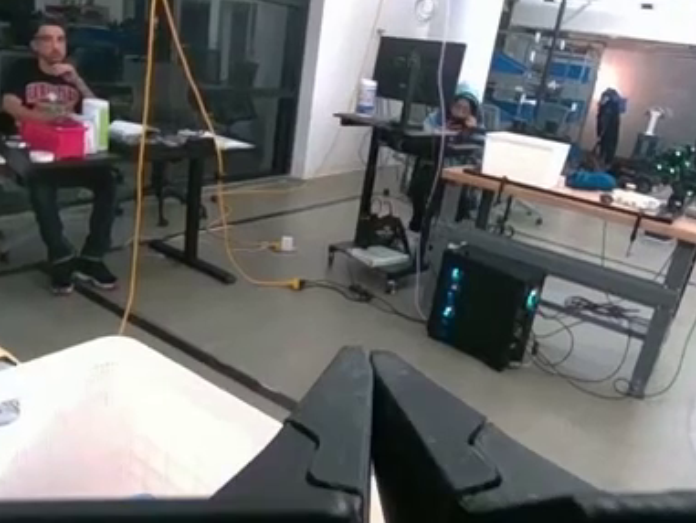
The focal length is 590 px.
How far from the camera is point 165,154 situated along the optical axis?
9.125ft

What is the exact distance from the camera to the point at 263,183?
204.93 inches

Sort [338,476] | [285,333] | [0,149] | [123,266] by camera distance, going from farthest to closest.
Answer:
[123,266] > [285,333] > [0,149] > [338,476]

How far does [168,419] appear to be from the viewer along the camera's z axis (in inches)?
21.85

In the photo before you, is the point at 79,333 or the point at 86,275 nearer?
the point at 79,333

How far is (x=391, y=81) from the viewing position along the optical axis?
129.93 inches

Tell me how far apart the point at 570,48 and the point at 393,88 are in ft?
5.92

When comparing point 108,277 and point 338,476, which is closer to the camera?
point 338,476

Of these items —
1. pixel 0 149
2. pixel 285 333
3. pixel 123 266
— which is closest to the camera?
pixel 0 149

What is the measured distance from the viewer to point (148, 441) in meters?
0.58

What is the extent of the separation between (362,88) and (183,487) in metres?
3.18

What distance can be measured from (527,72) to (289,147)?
2.05 metres

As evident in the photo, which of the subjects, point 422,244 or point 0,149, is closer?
point 0,149

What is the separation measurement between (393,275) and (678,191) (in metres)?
1.47

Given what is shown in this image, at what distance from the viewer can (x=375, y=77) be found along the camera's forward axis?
340.4cm

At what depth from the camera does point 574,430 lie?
2448 mm

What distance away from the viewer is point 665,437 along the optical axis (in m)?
2.50

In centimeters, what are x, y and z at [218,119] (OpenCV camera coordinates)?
(-103.3, -112.3, 467.0)

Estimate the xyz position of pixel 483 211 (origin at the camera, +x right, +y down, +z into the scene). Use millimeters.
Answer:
(740, -276, 3308)

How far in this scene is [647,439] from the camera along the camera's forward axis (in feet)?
8.07

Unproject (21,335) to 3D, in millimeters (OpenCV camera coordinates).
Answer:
(-1408, 318, 2470)

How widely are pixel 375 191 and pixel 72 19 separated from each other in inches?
84.38

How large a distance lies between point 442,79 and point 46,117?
194.6 centimetres
